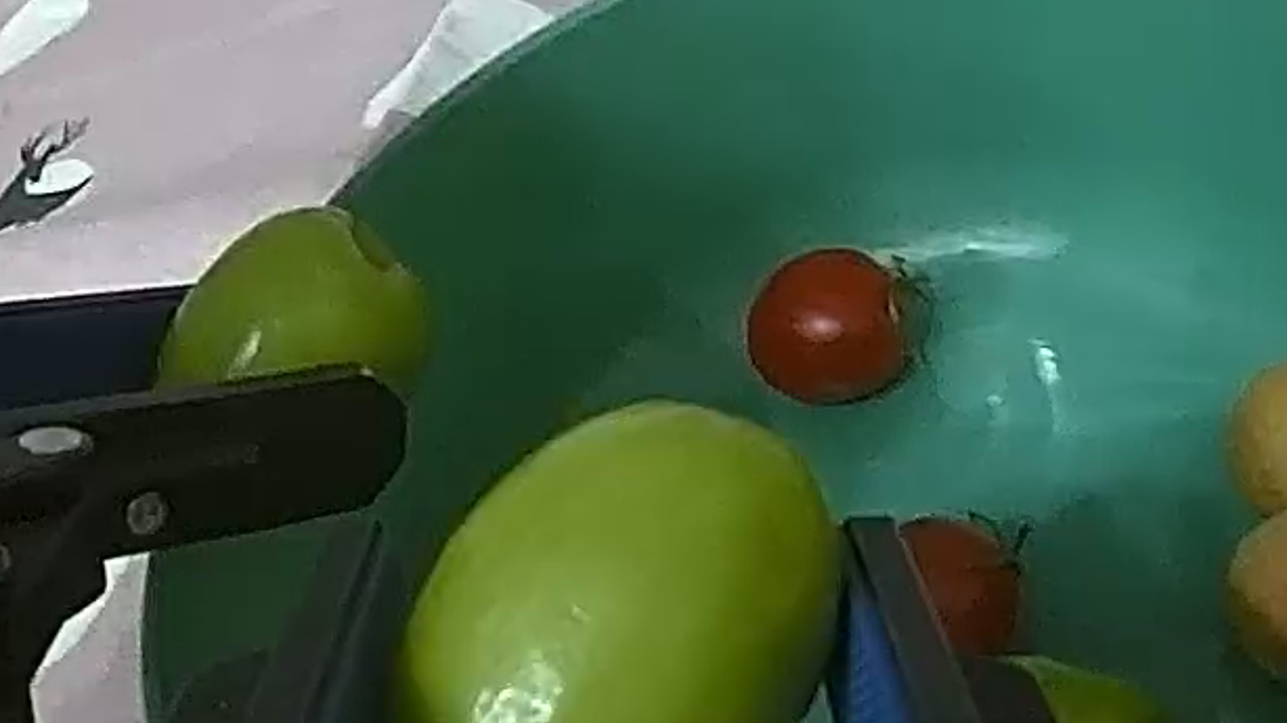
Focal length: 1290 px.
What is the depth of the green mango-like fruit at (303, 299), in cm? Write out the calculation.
Physical span ≈ 3.3 cm
Edge pixels: (186, 296), (427, 304)
Span in pixels = √((427 − 186)² + (304 − 296)²) = 241 px
Depth = focal length × physical span ÷ span in pixels = 1290 × 3.3 ÷ 241 = 17.7 cm
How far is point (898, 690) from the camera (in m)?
0.092
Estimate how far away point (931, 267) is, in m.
0.255
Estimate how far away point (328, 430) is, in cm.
15.1
